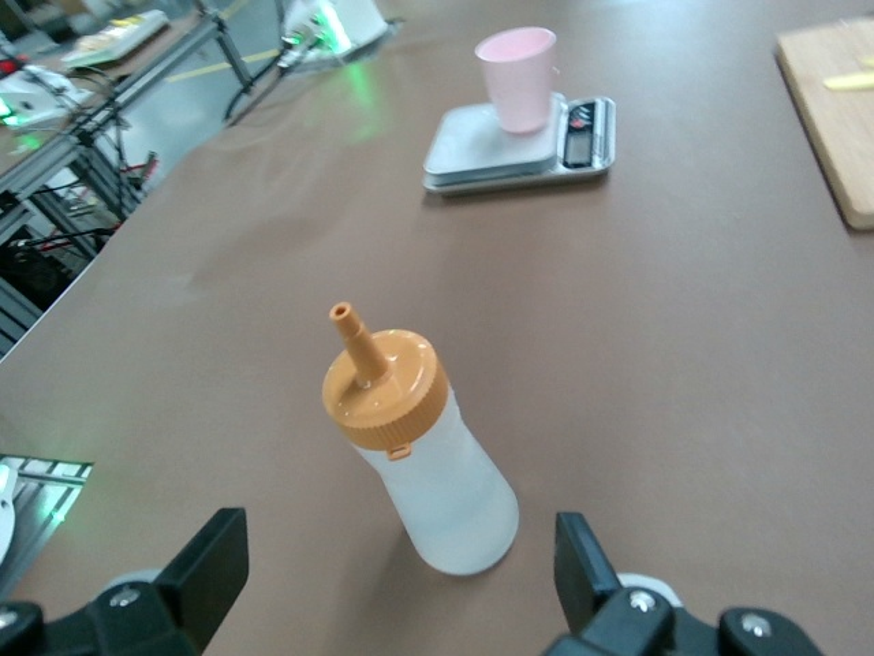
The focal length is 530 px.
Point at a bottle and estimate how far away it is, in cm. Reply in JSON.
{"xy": [417, 444], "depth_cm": 22.5}
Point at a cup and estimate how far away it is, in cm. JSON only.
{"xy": [520, 78], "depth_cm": 51.5}
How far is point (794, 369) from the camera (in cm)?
34.4
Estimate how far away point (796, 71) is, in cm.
54.2
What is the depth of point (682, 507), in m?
0.307
